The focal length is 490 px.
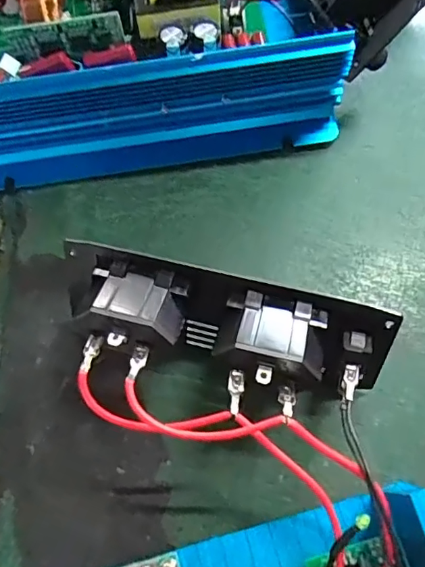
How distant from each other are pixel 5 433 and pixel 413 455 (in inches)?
7.25

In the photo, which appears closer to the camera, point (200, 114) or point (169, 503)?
point (169, 503)

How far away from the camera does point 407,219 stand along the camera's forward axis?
0.868 ft

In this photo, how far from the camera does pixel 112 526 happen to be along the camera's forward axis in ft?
0.687

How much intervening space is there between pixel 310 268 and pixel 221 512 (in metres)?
0.123

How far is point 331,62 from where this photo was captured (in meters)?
0.239

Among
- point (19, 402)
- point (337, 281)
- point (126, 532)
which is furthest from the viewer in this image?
point (337, 281)

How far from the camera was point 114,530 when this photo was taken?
20.9 cm

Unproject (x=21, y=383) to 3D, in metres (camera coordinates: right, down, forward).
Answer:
(-0.090, 0.047, 0.232)

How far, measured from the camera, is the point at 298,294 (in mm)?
193

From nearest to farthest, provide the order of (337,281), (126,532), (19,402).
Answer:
(126,532) < (19,402) < (337,281)

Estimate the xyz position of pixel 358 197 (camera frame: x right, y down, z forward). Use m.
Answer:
(0.079, -0.047, 0.270)

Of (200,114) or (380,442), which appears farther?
(200,114)

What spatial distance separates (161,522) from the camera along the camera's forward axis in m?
0.209

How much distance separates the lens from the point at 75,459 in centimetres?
21.9

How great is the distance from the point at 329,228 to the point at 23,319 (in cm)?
16.3

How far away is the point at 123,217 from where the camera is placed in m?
0.265

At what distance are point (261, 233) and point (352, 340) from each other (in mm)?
85

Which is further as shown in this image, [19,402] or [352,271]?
[352,271]

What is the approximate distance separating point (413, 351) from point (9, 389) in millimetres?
193

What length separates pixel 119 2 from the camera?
0.270 metres

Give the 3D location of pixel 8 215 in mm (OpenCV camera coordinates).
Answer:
(-111, -37, 266)

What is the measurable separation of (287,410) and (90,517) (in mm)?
104
